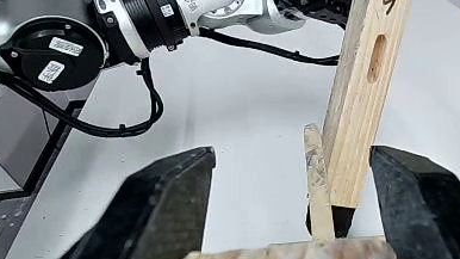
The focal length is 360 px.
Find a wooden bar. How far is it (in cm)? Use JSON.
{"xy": [380, 7], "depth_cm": 21.7}
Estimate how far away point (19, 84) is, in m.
0.288
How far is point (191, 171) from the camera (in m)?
0.082
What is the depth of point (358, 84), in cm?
22.9
